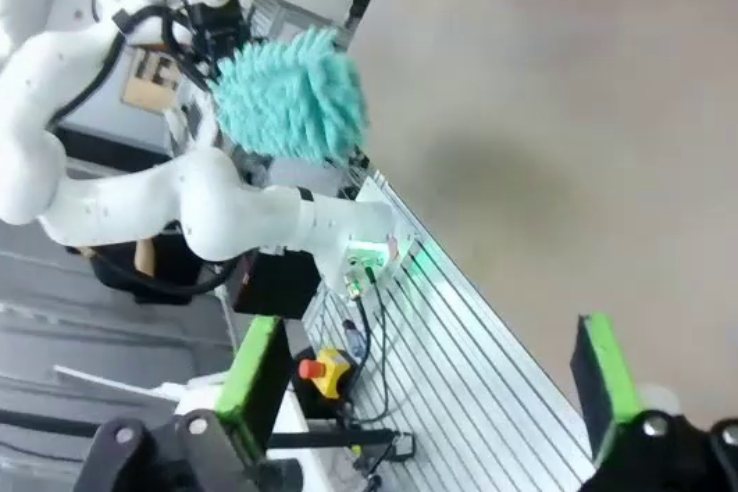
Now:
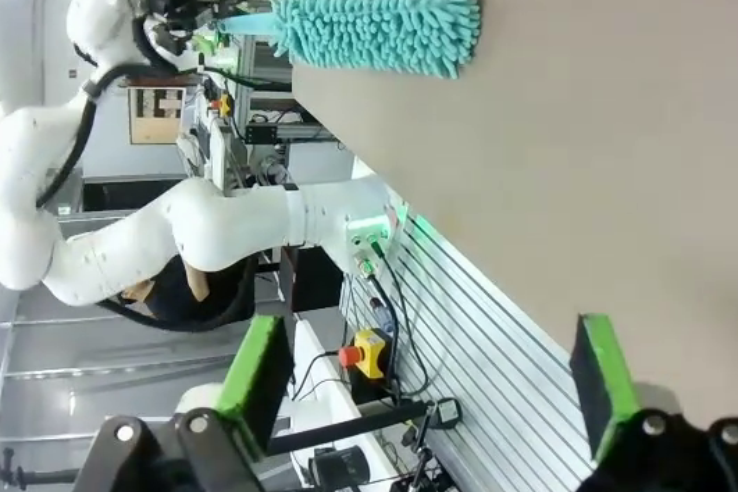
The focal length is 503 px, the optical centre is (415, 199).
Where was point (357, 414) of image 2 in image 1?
[306, 429]
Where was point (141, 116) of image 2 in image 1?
[139, 76]
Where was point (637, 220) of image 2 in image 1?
[669, 300]
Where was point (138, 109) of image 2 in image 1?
[138, 69]
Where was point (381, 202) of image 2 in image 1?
[385, 231]
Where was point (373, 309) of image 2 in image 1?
[344, 330]
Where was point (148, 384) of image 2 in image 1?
[63, 339]
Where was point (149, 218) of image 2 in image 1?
[160, 184]
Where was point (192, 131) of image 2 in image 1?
[184, 107]
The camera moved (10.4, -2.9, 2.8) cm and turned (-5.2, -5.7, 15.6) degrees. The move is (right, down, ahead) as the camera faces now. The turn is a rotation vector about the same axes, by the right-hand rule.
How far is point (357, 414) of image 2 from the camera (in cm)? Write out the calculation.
Match in image 1: (306, 429)
Lens distortion: too large to triangulate
Estimated depth ≈ 90.9 cm
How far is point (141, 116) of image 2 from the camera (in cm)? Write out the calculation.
Match in image 1: (139, 76)
Lens distortion: too large to triangulate
Estimated depth ≈ 279.6 cm
